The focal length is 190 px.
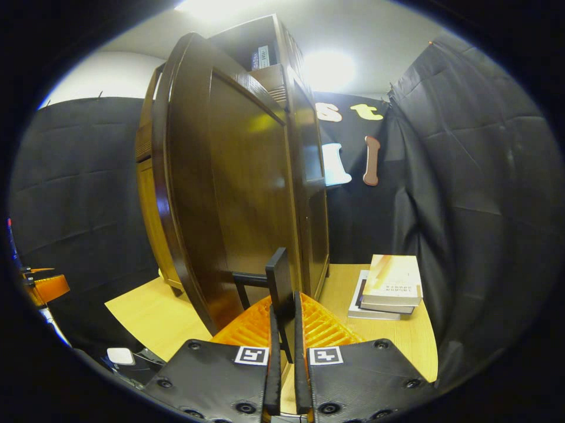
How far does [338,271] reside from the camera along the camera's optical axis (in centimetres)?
71.9

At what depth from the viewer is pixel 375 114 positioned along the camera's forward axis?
1017 millimetres

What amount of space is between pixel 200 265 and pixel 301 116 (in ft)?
1.138

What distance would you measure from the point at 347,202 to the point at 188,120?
2.730 ft

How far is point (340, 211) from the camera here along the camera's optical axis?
82.3 cm

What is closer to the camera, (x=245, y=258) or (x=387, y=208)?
(x=245, y=258)

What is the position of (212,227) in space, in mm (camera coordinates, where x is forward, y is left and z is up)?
(106, 42, -11)

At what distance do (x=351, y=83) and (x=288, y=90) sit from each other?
138.5cm

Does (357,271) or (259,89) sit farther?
(357,271)

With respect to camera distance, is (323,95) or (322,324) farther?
(323,95)

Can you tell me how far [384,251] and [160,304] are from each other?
3.504ft

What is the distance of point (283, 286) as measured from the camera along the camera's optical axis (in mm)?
109

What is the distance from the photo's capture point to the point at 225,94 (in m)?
0.110

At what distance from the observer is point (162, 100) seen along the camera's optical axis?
6.4cm

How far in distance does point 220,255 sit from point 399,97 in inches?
56.03

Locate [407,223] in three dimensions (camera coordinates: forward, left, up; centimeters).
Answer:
(86.9, -68.5, -7.1)

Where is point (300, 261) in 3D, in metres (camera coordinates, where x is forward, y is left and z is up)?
(0.321, -0.032, -0.101)

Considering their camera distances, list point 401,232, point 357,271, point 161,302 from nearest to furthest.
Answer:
point 161,302 < point 357,271 < point 401,232

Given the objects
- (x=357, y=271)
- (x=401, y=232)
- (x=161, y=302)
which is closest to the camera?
(x=161, y=302)

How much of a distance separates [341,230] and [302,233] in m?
0.556

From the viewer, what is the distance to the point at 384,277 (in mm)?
459

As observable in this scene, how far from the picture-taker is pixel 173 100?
67 millimetres

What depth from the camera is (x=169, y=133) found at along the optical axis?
69 mm
